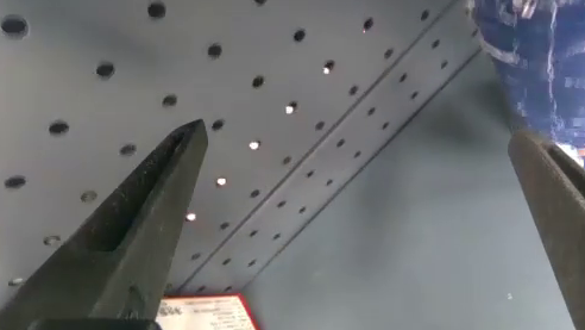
what depth is the point at x=35, y=45 at
Options: 52 millimeters | 35 millimeters | 111 millimeters | 76 millimeters

111 millimeters

The point at x=52, y=24 — depth?
Options: 235 millimeters | 110 millimeters

110 millimeters

Is the point at x=287, y=110 more than 400 millimeters from where the picture was taken?
Options: No | Yes

No

